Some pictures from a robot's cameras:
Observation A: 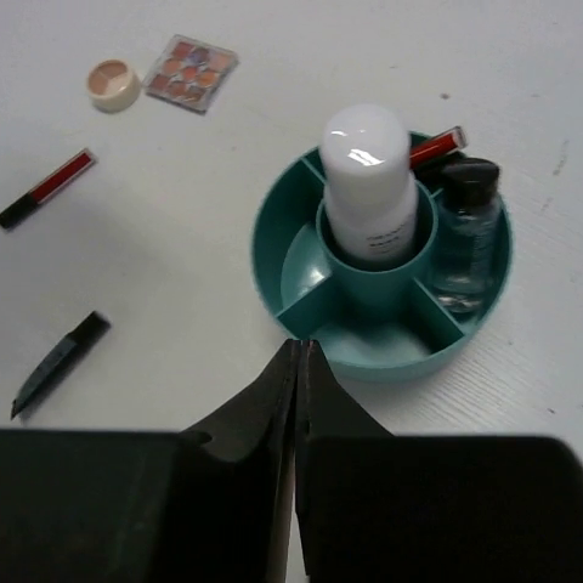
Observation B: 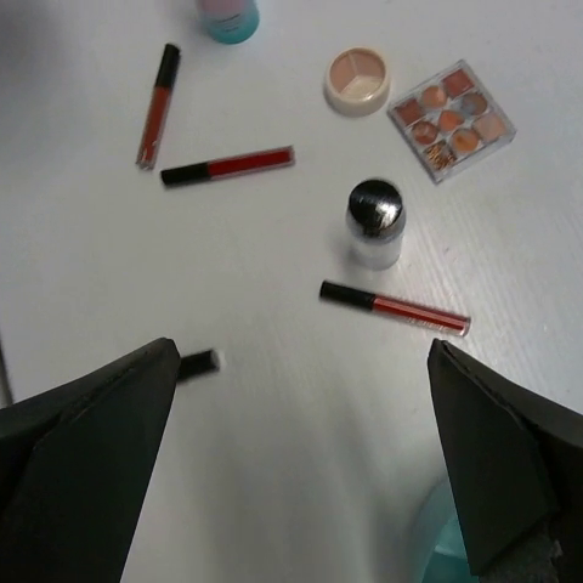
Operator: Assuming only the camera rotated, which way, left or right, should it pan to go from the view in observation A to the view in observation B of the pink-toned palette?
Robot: Left.
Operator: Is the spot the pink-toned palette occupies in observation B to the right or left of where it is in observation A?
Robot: Right.
